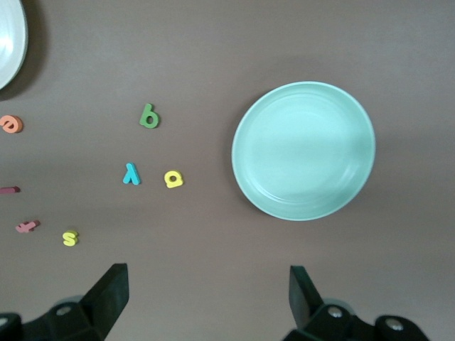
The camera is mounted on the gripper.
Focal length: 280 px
the blue plate at (303, 143) lateral displacement from the jaws (inches; positive means right)	4.8
the blue plate at (303, 143) ahead of fingertips along the approach axis (inches)	9.7
